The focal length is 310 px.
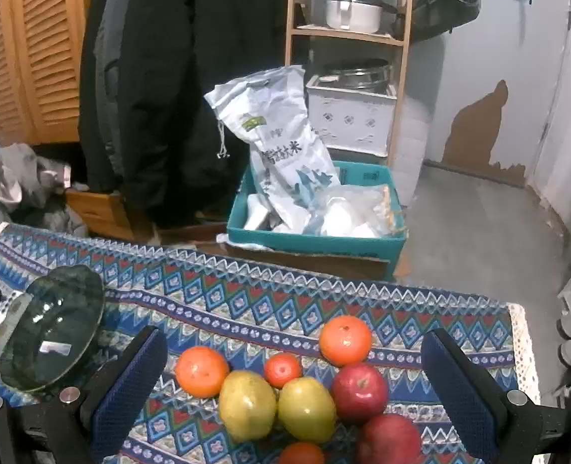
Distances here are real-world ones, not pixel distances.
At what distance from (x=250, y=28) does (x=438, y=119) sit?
116.8cm

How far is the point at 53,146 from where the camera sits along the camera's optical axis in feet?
2.985

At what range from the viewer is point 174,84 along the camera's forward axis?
563 millimetres

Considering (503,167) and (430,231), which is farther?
(503,167)

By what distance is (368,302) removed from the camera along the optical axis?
1.388 ft

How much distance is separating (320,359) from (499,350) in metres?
0.266

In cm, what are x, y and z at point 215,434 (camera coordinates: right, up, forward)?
(-8.3, -23.3, 29.6)

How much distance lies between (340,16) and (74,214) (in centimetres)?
110.3

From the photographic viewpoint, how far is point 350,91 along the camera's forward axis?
66.8 cm

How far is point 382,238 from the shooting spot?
558mm

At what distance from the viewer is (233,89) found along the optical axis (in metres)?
0.545

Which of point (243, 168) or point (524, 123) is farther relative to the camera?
point (524, 123)

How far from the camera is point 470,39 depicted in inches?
41.56

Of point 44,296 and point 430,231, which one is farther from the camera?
point 430,231

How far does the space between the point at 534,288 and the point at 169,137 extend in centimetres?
130.9

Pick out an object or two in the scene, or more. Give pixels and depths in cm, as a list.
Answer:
- patterned tablecloth [257,306]: 43.2 cm

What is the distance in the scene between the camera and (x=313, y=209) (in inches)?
24.63

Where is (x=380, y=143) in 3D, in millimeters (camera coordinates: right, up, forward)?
(238, 226, 739)
